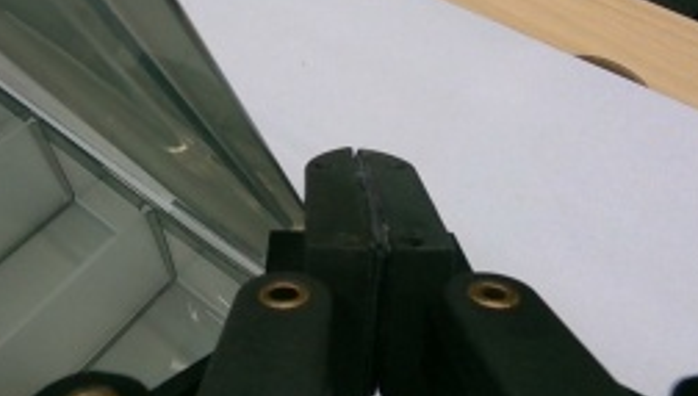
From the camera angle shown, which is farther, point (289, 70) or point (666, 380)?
point (289, 70)

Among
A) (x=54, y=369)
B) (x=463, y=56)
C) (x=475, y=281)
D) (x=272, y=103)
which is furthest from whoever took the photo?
(x=463, y=56)

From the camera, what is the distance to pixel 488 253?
0.203m

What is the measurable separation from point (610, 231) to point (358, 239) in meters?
0.156

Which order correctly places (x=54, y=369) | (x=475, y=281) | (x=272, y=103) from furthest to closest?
(x=272, y=103)
(x=54, y=369)
(x=475, y=281)

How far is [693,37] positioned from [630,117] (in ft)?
0.357

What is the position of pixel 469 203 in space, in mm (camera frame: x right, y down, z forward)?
(42, 2, 214)

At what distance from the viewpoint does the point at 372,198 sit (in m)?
0.095

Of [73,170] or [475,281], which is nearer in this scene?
[475,281]

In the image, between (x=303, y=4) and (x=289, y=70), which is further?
(x=303, y=4)

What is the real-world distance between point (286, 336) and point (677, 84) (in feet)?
0.943

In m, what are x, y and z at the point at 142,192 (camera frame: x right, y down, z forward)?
(-0.056, -0.002, 0.159)

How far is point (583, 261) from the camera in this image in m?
0.205

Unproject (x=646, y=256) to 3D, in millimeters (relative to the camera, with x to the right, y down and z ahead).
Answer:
(98, 19, 208)

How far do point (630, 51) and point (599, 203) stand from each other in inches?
4.92

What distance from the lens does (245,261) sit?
0.143 m

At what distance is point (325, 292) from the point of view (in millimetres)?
73

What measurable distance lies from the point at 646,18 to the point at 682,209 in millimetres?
146

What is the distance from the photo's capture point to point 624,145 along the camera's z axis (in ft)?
0.768

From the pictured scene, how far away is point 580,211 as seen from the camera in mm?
216

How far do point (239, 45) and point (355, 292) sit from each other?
193mm

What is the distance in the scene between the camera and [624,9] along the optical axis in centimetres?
32.2

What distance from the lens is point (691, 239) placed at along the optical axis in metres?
0.213
